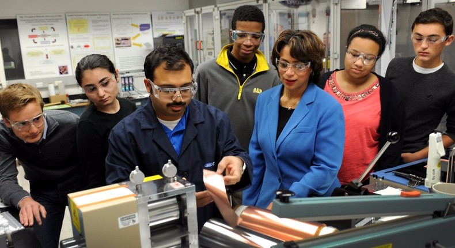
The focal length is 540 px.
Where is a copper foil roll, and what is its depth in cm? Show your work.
Position in the image: (279, 225)
Endpoints: (235, 212), (336, 230)
Apparent size = sqrt((336 - 235)^2 + (230 - 212)^2) = 103 px
Actual size: about 27.5 cm
Distance from the camera = focal length * actual size / apparent size = 540 * 27.5 / 103 = 144.2 cm
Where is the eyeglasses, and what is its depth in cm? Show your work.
Position in the image: (174, 91)
Endpoints: (153, 91), (197, 90)
Apparent size = sqrt((197 - 153)^2 + (91 - 90)^2) = 44 px
Actual size: about 14.1 cm
Distance from the camera = focal length * actual size / apparent size = 540 * 14.1 / 44 = 173.0 cm
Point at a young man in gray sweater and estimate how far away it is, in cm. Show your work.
Position in the image: (239, 76)
Endpoints: (232, 204), (246, 5)
Apparent size = sqrt((246 - 232)^2 + (204 - 5)^2) = 199 px
Actual size: about 94.5 cm
Distance from the camera = focal length * actual size / apparent size = 540 * 94.5 / 199 = 256.4 cm
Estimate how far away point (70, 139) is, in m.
2.36
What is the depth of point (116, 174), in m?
1.72
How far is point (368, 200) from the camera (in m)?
1.31
